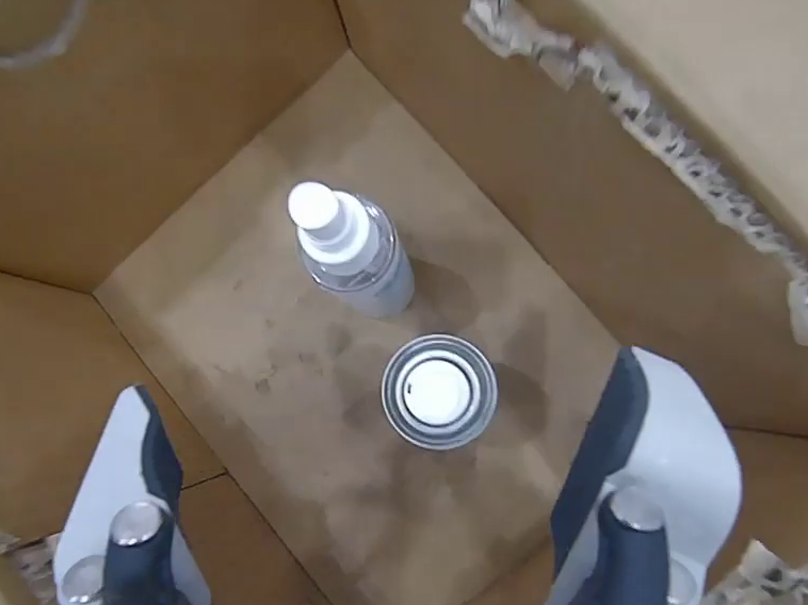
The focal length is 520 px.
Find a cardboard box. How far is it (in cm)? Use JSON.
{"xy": [734, 86], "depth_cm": 12.5}
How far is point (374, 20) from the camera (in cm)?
23.1
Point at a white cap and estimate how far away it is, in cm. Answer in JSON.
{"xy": [332, 223], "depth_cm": 17.2}
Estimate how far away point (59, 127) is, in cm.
21.1
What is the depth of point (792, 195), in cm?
12.3
